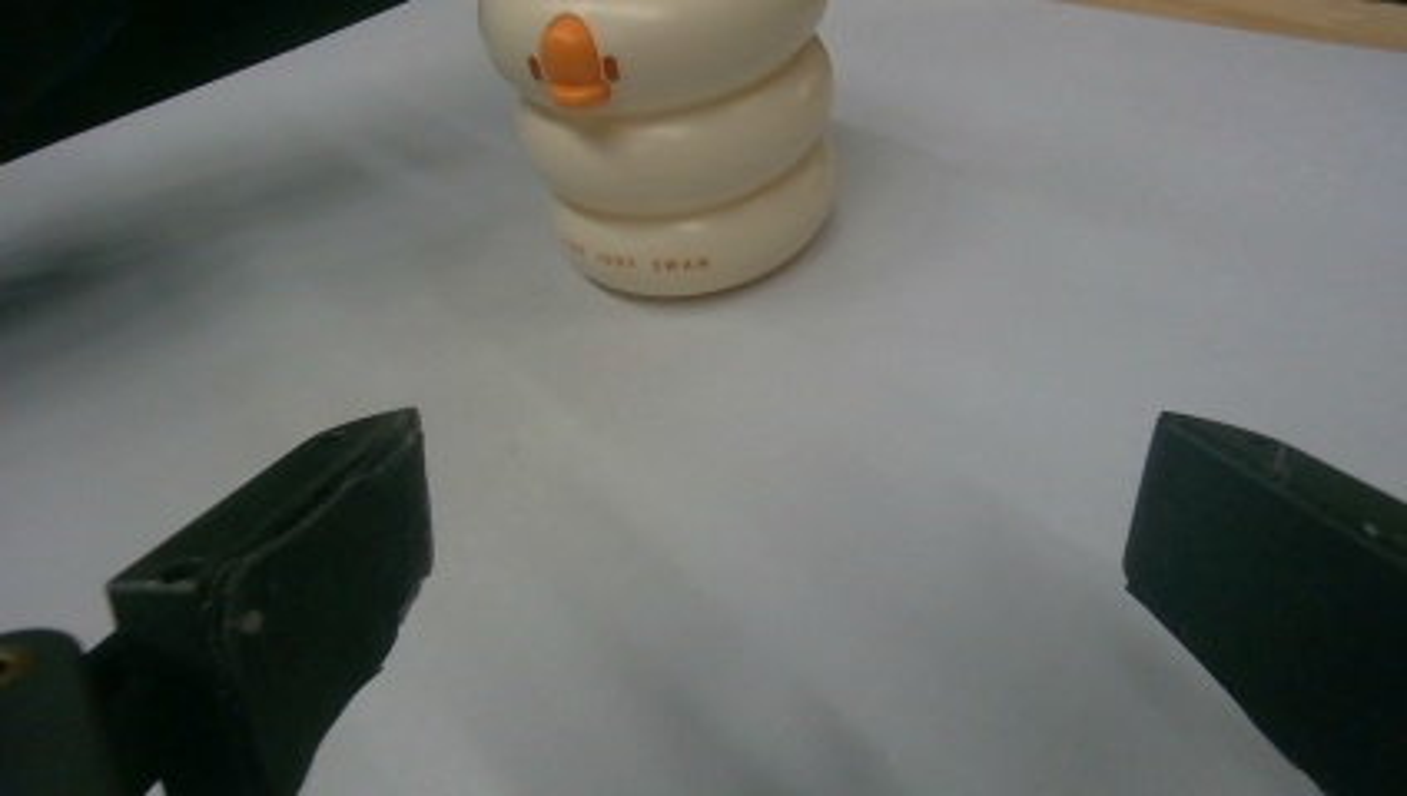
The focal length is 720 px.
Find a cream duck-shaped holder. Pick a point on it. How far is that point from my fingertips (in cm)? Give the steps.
Where the fingertips would meet: pixel (758, 453), depth ≈ 11.2 cm
Cream duck-shaped holder: pixel (675, 91), depth ≈ 18.4 cm
Ahead = object depth − fingertip depth = 18.4 − 11.2 = 7.2 cm
Right of the fingertips ≈ -1.5 cm
Down from the fingertips ≈ -8.8 cm
Distance = √(ahead² + right² + down²) = √(7.2² + (-1.5)² + (-8.8)²) = 11.5 cm
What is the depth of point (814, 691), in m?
0.152
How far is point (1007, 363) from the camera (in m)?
0.203
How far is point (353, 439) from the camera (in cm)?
8.0
